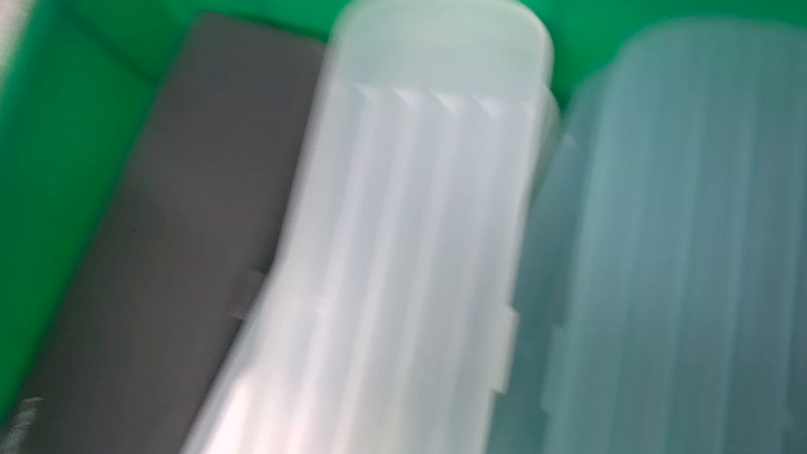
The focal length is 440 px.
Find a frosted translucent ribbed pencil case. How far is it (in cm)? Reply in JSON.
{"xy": [348, 418], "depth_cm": 14.5}
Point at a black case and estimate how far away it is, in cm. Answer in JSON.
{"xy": [183, 244], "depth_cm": 17.1}
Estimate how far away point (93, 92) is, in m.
0.177
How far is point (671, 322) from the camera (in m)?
0.129
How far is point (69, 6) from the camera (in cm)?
16.5
